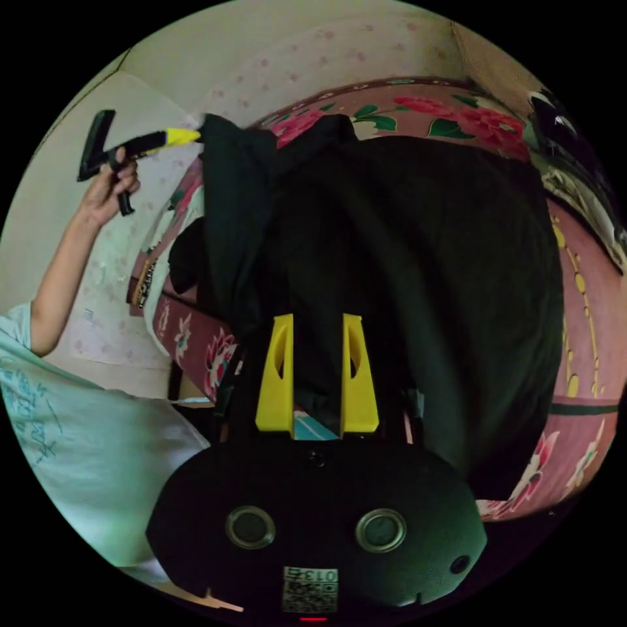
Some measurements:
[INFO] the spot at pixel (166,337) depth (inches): 21.4
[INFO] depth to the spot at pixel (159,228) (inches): 44.6
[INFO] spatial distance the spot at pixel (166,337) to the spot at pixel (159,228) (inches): 51.8
